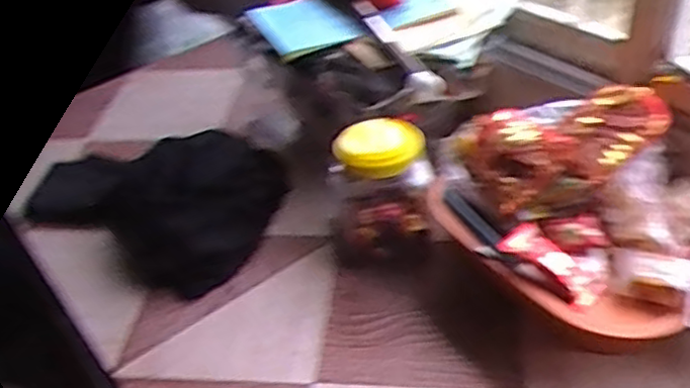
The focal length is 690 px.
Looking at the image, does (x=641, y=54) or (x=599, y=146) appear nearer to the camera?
(x=599, y=146)

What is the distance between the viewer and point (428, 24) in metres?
0.911

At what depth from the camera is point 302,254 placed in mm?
836

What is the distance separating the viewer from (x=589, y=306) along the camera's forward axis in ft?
2.100

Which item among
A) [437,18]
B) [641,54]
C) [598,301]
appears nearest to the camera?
[598,301]

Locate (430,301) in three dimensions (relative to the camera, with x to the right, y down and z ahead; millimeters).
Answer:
(94, 118, 752)

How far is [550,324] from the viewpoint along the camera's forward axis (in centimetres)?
70.2

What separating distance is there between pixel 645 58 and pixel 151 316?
639 mm

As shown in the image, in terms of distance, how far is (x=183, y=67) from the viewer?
4.074 ft

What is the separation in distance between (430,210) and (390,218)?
0.051 metres

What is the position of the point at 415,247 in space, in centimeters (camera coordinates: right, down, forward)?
(8.3, 6.3, 80.7)

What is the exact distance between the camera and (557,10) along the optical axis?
97.3cm

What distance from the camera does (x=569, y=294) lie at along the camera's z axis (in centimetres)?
64.3

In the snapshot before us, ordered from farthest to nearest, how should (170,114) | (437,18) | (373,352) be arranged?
(170,114) → (437,18) → (373,352)

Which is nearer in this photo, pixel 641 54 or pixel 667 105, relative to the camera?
pixel 667 105

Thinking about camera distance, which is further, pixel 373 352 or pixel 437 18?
pixel 437 18

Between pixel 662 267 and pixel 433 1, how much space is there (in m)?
0.487

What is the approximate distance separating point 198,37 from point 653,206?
91.1 cm

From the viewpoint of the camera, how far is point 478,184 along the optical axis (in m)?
0.782

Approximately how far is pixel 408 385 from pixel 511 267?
0.513 feet

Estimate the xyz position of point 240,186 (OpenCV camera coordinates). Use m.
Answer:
(-0.128, -0.009, 0.842)

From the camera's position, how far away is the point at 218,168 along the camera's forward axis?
853mm

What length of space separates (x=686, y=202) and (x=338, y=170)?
0.370 meters
